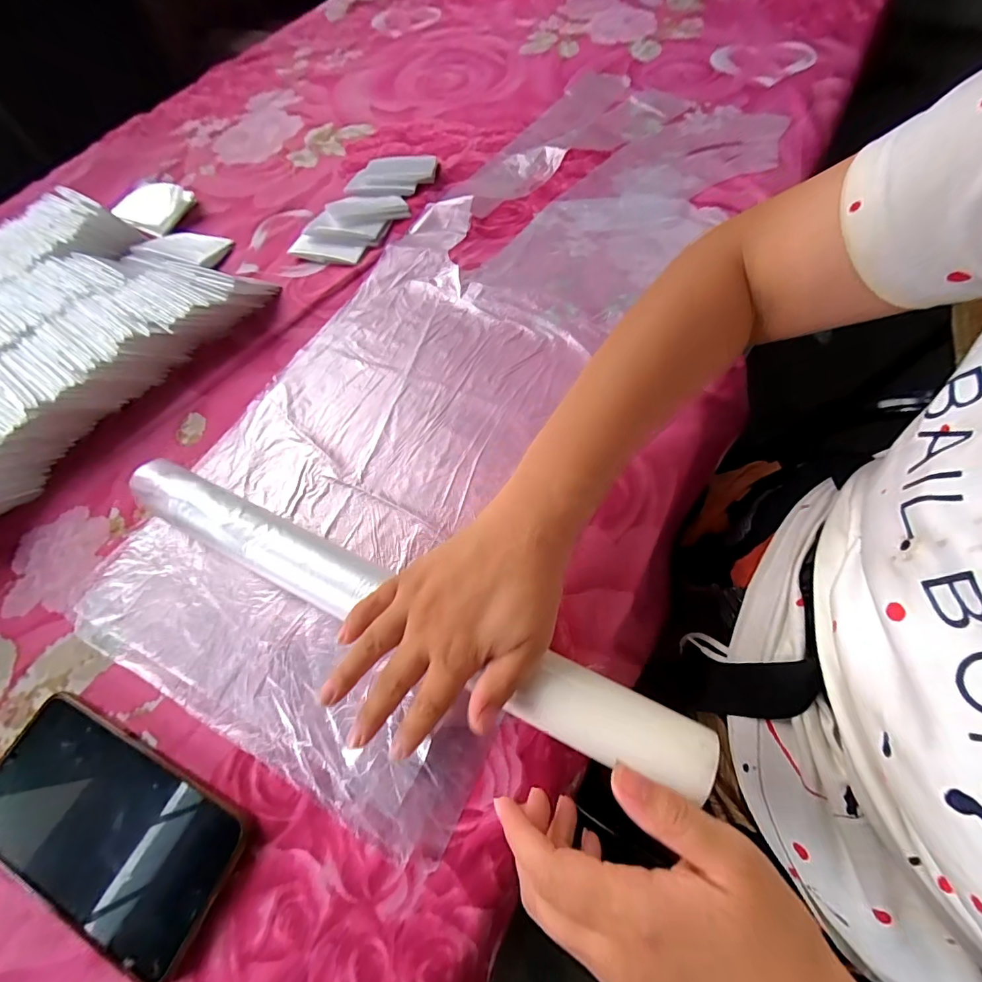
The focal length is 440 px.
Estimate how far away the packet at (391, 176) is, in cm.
53.8
